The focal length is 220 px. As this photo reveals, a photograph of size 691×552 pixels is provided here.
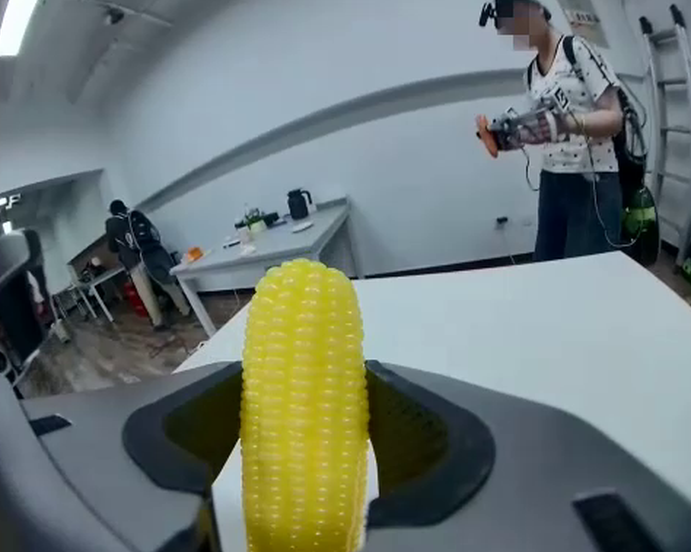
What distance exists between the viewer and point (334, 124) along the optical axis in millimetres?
1385

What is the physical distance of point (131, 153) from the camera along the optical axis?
1565 millimetres

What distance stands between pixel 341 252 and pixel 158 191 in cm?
211.7

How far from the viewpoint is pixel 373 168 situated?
59.43 inches

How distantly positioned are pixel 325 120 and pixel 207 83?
1.099 m

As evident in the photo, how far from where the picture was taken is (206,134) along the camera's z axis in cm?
143.3

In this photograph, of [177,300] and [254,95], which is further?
[177,300]

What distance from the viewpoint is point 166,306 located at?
220.2 cm

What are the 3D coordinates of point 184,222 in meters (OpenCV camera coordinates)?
(-1.771, -0.579, 1.992)

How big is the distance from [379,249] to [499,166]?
1106mm

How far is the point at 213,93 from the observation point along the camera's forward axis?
1.247 meters

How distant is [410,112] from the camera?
4.219ft

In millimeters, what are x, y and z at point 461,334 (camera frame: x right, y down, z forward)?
(179, 90, 329)

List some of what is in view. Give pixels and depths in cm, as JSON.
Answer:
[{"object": "corn cob", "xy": [301, 427], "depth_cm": 7.6}]

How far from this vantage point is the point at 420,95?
1218 mm

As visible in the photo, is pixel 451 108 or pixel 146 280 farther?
pixel 146 280

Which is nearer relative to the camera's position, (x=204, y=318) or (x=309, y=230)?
(x=309, y=230)

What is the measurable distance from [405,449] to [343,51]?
72.18 inches
